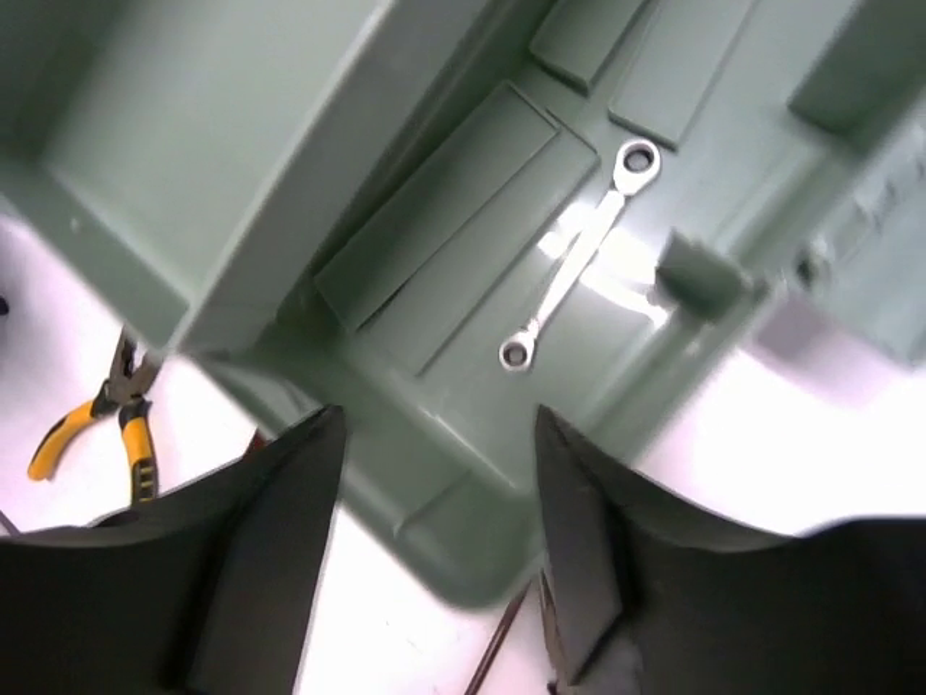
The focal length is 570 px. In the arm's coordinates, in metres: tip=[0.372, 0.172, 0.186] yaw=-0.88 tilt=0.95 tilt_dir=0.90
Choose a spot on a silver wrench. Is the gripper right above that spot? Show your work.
Silver wrench: at (638, 162)
Where the gripper would land: (536, 398)
Gap right in the picture ≈ 0.054 m
Gap up in the picture ≈ 0.124 m
Picture right, in the arm's axes = (cos(yaw), sin(yaw)) = (cos(-0.88), sin(-0.88)) = (0.637, -0.771)
Picture up, in the arm's axes = (-sin(yaw), cos(yaw)) = (0.771, 0.637)
Move = gap right * picture right + gap up * picture up = 0.054 * (0.637, -0.771) + 0.124 * (0.771, 0.637) = (0.130, 0.037) m
Goal = tip + move = (0.372, 0.172) + (0.130, 0.037) = (0.502, 0.209) m
Length of the move = sqrt(0.130^2 + 0.037^2) = 0.135 m
Lined up (within 0.02 m)? 0.135 >= 0.02, so no
